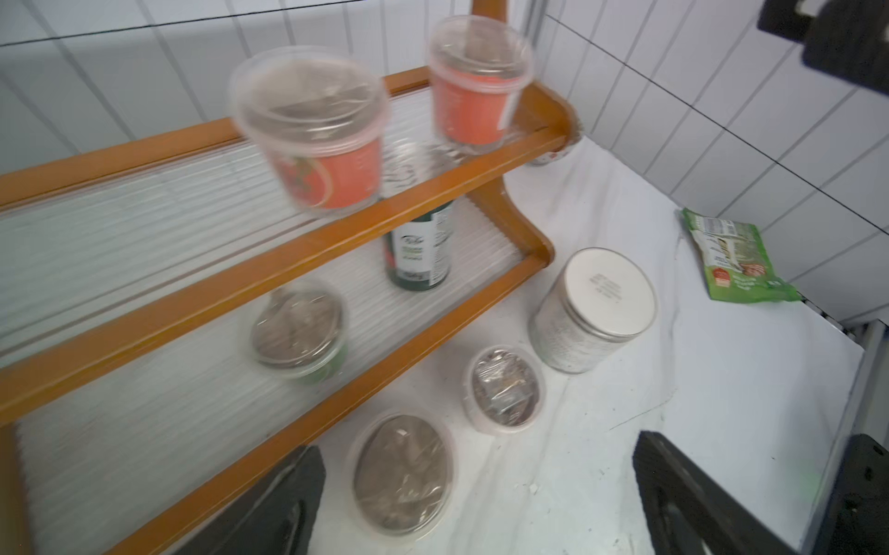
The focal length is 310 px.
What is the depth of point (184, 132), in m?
0.208
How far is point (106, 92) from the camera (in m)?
0.321
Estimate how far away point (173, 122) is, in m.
0.376
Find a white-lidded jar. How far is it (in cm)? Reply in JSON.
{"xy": [597, 309], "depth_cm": 25.3}
